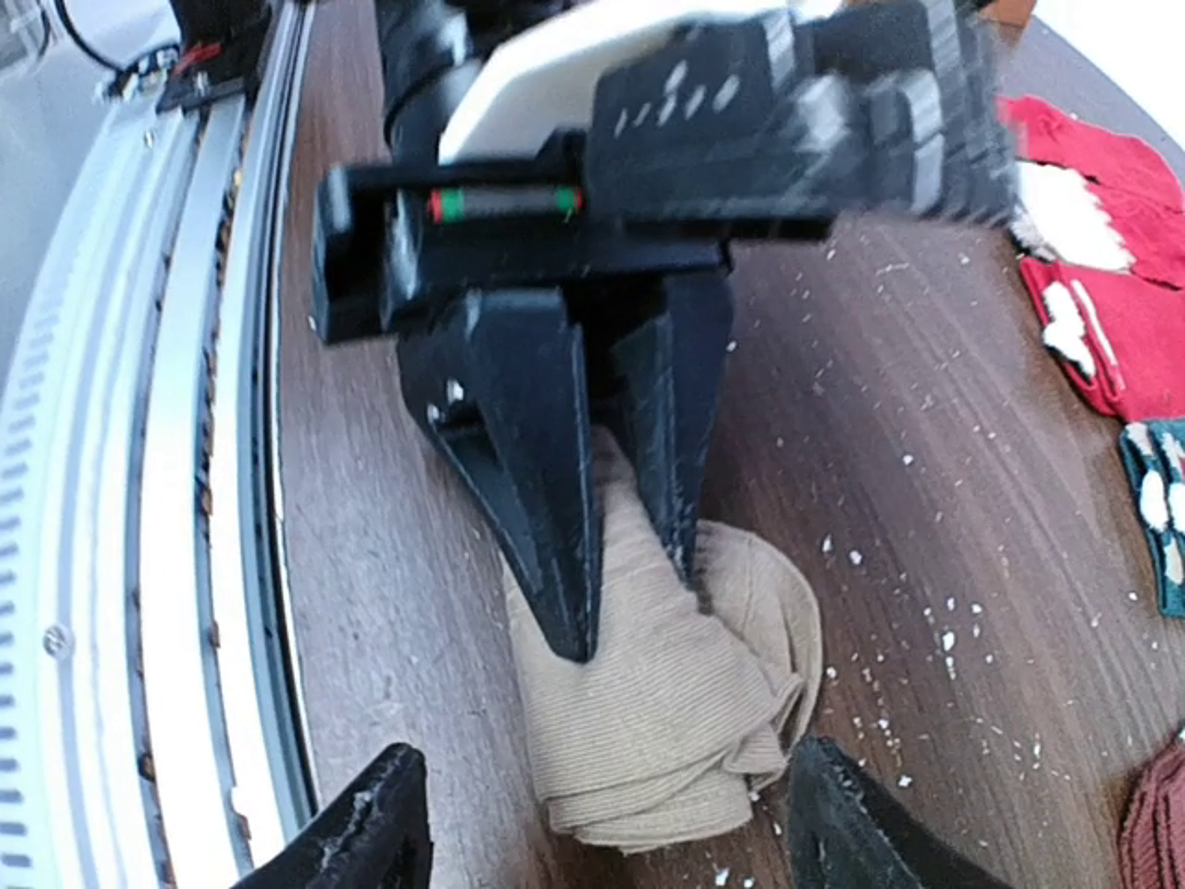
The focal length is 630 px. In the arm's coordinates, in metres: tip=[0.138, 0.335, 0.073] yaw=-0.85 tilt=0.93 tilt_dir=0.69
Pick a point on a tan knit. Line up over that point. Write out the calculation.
Tan knit: at (652, 739)
Spot straight below the gripper: (607, 776)
Offset right in the picture: about 0.009 m
Offset up in the picture: about 0.007 m
Picture right, in the arm's axes = (cos(yaw), sin(yaw)) = (cos(-0.85), sin(-0.85)) = (0.660, -0.751)
Picture up, in the arm's axes = (-sin(yaw), cos(yaw)) = (0.751, 0.660)
Move = offset right * picture right + offset up * picture up = 0.009 * (0.660, -0.751) + 0.007 * (0.751, 0.660) = (0.011, -0.002) m
New position = tip + move = (0.138, 0.335) + (0.011, -0.002) = (0.149, 0.333) m
Length of the move = sqrt(0.011^2 + (-0.002)^2) = 0.011 m
Lined up to begin with (within 0.02 m)? 0.011 < 0.02, so yes
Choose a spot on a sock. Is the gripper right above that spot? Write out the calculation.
Sock: at (1130, 319)
Spot straight below the gripper: (607, 776)
Offset right in the picture: about 0.251 m
Offset up in the picture: about 0.156 m
Picture right, in the arm's axes = (cos(yaw), sin(yaw)) = (cos(-0.85), sin(-0.85)) = (0.660, -0.751)
Picture up, in the arm's axes = (-sin(yaw), cos(yaw)) = (0.751, 0.660)
Move = offset right * picture right + offset up * picture up = 0.251 * (0.660, -0.751) + 0.156 * (0.751, 0.660) = (0.283, -0.086) m
New position = tip + move = (0.138, 0.335) + (0.283, -0.086) = (0.421, 0.249) m
Length of the move = sqrt(0.283^2 + (-0.086)^2) = 0.296 m
Lined up (within 0.02 m)? 0.296 >= 0.02, so no
